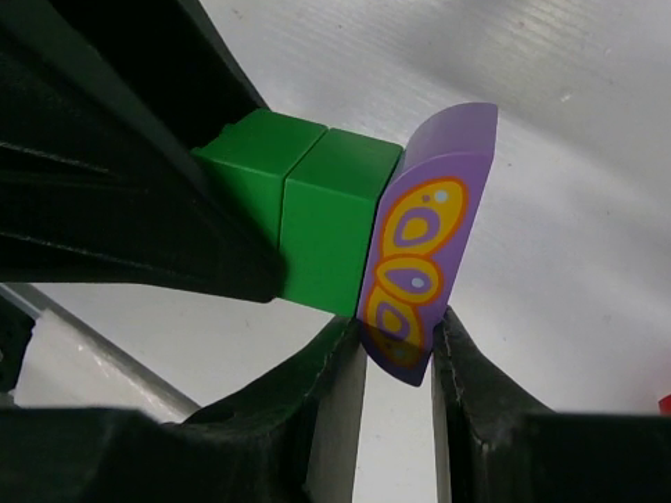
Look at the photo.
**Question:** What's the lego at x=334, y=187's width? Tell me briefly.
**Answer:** About 1.9 cm.

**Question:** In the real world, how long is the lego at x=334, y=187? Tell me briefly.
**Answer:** Somewhere around 4.2 cm.

